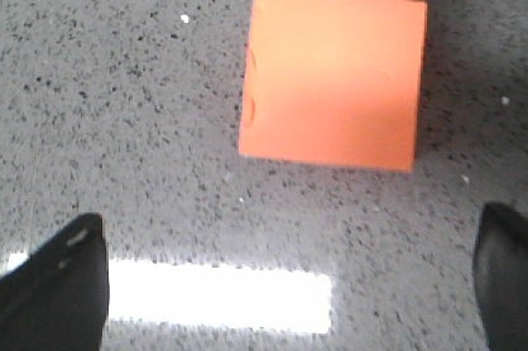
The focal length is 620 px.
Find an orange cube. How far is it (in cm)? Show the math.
Location: (332, 81)
Edge pixels: (246, 70), (420, 87)
Apparent span = sqrt((420 - 246)**2 + (87 - 70)**2) = 175 px
Real span ~ 6.1 cm
Distance = focal length * real span / apparent span = 620 * 6.1 / 175 = 21.6 cm
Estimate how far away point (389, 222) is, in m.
0.27
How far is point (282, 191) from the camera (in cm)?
27.3
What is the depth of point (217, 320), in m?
0.27
